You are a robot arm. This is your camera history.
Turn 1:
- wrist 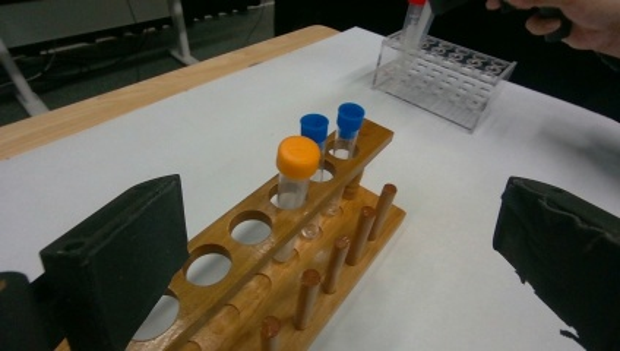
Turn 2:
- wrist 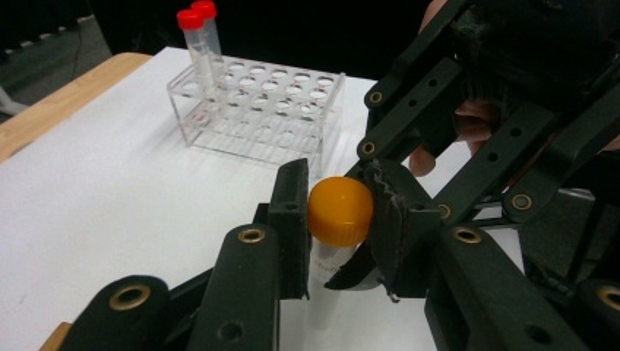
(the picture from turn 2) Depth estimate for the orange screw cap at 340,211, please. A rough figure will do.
The orange screw cap at 340,211 sits about 9 centimetres away.
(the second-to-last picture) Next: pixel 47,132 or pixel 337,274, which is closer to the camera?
Pixel 337,274 is nearer the lens.
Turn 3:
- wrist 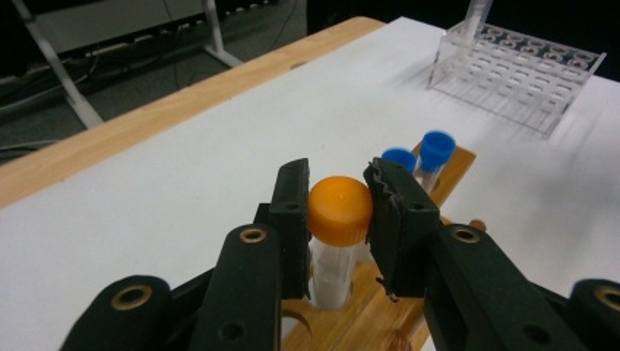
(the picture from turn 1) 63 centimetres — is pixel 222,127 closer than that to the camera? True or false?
true
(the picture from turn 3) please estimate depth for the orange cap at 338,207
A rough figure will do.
8 centimetres.
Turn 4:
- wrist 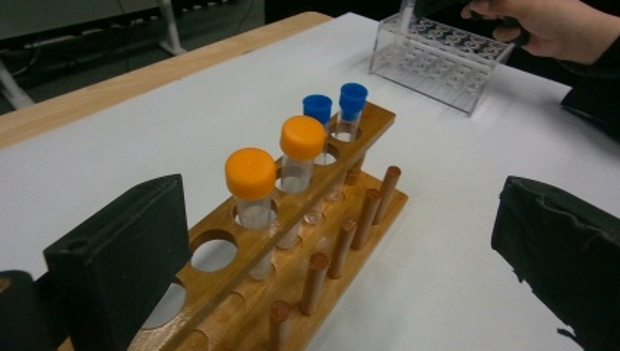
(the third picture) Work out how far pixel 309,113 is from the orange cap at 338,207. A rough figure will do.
Best guess: 31 centimetres.
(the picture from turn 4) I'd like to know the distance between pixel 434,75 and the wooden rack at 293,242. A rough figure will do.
Around 30 centimetres.
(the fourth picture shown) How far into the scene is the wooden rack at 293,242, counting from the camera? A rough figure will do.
Roughly 23 centimetres from the viewpoint.
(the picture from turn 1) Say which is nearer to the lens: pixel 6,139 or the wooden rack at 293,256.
The wooden rack at 293,256 sits closer.
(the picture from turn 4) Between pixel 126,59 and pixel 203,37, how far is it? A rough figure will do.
48 centimetres or so.
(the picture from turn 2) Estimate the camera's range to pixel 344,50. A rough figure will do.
Roughly 84 centimetres.
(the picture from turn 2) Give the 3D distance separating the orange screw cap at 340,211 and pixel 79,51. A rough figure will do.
Looks like 226 centimetres.
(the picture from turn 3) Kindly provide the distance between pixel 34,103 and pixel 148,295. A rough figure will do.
Best guess: 192 centimetres.
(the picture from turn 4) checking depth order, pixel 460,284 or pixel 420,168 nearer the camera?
Pixel 460,284, by the look of it.
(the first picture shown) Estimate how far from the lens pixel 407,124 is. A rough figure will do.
The depth is 41 centimetres.
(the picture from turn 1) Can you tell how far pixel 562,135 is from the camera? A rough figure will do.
42 centimetres from the camera.
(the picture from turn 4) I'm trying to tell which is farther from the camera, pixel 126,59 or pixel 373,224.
Pixel 126,59 lies farther out.
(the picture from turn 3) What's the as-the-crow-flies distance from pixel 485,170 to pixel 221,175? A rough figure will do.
Just about 26 centimetres.
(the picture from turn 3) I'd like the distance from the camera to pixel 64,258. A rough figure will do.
Its depth is about 25 centimetres.
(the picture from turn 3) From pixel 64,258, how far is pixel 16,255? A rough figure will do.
I get 4 centimetres.
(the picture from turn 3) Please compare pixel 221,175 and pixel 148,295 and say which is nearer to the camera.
Pretty sure it's pixel 148,295.
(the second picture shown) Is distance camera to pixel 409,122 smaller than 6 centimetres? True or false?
false
